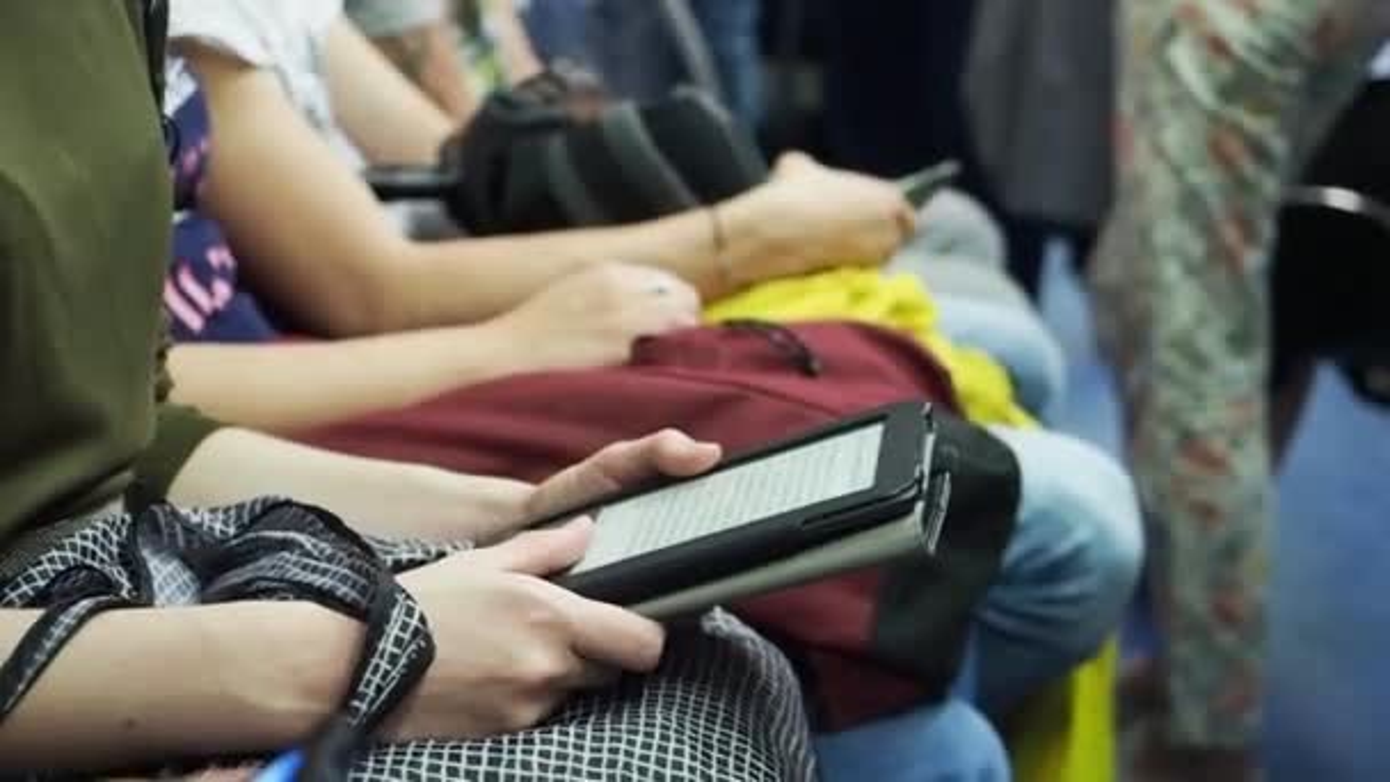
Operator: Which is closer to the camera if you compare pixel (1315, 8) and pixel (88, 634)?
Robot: Pixel (88, 634)
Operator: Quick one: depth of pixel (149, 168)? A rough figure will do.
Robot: 4 feet
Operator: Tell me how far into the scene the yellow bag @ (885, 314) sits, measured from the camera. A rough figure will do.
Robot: 5 feet
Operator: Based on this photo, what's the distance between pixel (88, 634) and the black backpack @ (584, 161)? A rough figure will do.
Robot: 2 feet
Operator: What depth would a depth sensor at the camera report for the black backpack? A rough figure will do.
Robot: 5 feet
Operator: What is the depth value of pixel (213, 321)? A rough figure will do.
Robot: 5 feet
